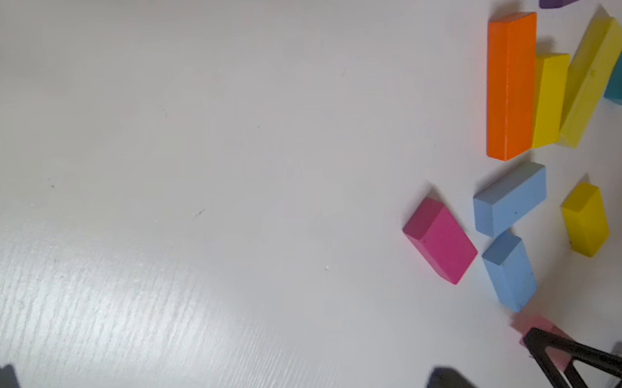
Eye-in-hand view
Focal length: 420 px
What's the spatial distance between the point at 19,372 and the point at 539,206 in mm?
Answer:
Around 392 millimetres.
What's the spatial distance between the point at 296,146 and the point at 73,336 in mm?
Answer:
Around 143 millimetres.
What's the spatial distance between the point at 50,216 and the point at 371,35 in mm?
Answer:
Around 188 millimetres.
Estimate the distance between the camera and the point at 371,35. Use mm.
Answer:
The depth is 240 millimetres.
